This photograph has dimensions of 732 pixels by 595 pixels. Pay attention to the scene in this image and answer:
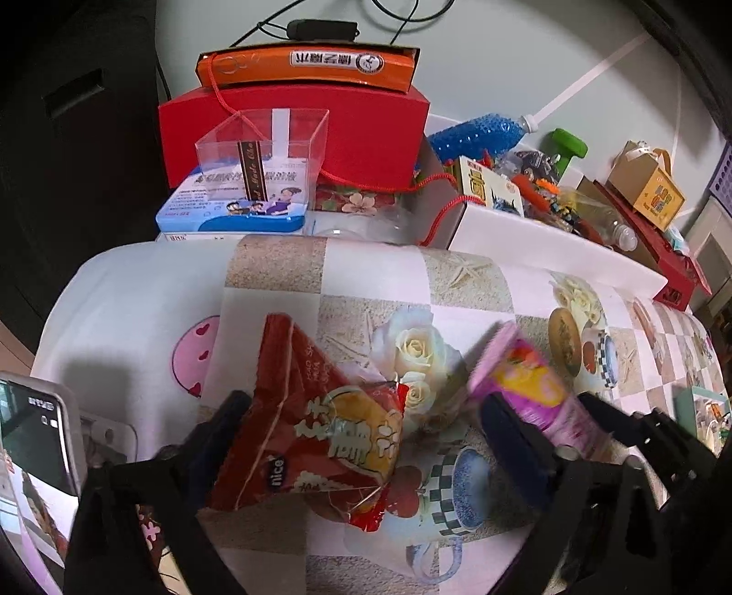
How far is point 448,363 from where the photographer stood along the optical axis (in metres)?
0.145

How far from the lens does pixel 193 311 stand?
0.149 metres

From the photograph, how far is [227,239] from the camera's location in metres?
0.191

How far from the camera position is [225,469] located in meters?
0.068

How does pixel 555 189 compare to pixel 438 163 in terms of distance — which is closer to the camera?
pixel 438 163

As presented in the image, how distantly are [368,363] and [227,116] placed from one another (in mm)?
285

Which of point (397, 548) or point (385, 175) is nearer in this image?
point (397, 548)

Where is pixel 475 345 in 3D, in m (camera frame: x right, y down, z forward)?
(0.064, 0.017, 0.152)

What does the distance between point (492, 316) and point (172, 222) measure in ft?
0.850

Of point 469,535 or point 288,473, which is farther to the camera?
point 469,535

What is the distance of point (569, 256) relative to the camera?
217 millimetres

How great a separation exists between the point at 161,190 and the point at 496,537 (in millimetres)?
443

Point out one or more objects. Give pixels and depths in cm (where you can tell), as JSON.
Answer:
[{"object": "phone", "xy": [32, 435]}, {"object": "purple bag", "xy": [535, 394], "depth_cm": 11.0}, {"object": "red snack bag", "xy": [320, 435]}, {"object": "orange box", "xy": [307, 64]}, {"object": "clear plastic box", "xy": [261, 156]}, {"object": "red box", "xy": [374, 133], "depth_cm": 24.3}]

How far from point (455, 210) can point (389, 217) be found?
0.139m

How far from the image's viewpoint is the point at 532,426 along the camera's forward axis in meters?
0.078

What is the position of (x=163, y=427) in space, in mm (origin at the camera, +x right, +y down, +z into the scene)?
(-104, 58, 110)

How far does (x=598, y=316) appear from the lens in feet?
0.606

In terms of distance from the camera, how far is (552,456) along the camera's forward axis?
62 mm
